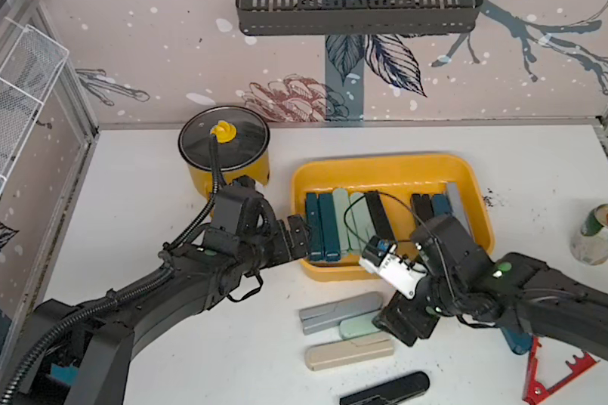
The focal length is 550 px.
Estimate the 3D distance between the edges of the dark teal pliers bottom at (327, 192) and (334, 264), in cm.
14.9
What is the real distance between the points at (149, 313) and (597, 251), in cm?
79.3
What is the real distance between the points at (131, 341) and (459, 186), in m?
0.76
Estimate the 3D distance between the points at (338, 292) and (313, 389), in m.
0.17
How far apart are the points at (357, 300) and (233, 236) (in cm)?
33.3
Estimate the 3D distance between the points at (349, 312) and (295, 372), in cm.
13.0
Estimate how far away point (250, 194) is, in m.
0.75
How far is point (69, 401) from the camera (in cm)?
45.2
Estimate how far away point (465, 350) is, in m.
0.90
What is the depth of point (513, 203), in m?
1.10
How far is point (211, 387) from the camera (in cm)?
86.5
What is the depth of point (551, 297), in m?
0.56
